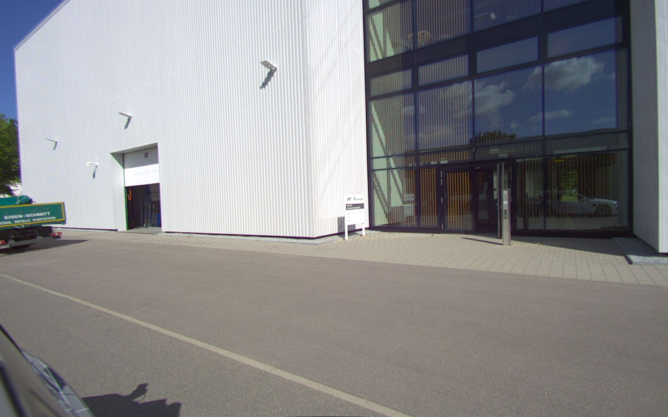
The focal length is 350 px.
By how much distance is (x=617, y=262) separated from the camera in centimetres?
666

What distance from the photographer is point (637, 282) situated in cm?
529

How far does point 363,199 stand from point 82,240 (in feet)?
43.7

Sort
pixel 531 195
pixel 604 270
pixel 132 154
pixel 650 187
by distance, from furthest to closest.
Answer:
pixel 132 154 → pixel 531 195 → pixel 650 187 → pixel 604 270

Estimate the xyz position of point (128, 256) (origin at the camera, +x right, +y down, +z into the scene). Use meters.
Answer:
(-6.14, 1.46, 10.63)

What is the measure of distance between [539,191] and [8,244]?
59.4 ft

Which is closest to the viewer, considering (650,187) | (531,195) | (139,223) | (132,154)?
(650,187)

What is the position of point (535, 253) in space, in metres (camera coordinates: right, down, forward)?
(4.74, 1.03, 7.97)

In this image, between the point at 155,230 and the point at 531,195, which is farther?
the point at 155,230

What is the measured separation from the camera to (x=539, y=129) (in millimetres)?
10999

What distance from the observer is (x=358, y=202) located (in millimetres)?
12307

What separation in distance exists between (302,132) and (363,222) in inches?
147

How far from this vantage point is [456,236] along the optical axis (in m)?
11.7

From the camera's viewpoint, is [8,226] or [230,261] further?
[8,226]

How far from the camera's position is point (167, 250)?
11.7 metres

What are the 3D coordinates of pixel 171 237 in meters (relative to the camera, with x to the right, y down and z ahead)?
(-6.91, 1.29, 15.23)

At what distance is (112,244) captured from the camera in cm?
1403

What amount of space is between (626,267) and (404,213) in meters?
9.75

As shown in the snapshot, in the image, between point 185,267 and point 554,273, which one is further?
point 185,267

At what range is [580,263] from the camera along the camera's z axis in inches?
264

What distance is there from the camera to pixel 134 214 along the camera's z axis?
24269mm

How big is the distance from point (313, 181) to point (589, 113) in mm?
8534

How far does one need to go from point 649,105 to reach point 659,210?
2.51m
